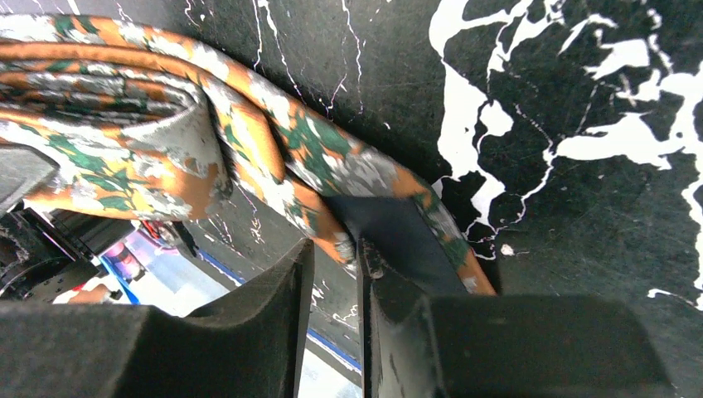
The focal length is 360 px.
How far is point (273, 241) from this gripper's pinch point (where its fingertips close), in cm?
8.0

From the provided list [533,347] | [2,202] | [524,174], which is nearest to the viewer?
[533,347]

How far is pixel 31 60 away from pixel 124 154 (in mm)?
48

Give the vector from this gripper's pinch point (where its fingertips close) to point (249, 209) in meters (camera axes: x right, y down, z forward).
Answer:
(-0.052, -0.014, 0.058)

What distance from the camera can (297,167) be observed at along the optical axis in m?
0.129

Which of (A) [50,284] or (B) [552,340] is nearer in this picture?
(B) [552,340]

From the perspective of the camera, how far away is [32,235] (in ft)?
1.020

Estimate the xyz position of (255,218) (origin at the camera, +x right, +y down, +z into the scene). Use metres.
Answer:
(-0.056, 0.009, 0.210)

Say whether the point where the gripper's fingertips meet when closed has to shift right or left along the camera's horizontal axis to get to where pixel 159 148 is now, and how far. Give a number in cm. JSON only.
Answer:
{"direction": "left", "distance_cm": 6.1}

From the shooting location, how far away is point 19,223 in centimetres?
31.1

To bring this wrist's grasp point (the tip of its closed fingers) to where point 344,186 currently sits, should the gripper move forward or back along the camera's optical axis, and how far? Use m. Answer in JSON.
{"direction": "back", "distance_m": 0.030}

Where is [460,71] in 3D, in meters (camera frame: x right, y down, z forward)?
(0.024, -0.029, 0.080)

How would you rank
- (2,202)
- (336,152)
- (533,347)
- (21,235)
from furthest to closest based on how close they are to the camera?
(21,235) > (2,202) > (336,152) > (533,347)

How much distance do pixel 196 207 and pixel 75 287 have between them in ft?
0.942

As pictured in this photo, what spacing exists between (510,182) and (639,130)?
0.029m

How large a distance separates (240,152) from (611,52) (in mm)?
115

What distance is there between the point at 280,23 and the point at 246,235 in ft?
0.538

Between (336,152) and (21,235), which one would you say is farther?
(21,235)

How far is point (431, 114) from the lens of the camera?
0.092 metres

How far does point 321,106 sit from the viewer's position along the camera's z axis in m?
0.114

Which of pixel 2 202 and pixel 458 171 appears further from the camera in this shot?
pixel 2 202

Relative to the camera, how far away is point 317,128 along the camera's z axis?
0.358ft

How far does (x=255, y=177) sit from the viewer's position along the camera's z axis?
0.143 m

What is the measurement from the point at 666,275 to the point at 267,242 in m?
0.190

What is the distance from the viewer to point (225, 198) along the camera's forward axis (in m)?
0.163

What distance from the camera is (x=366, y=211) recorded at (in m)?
0.122

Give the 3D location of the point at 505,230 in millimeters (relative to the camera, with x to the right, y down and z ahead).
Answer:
(44, 8, 102)
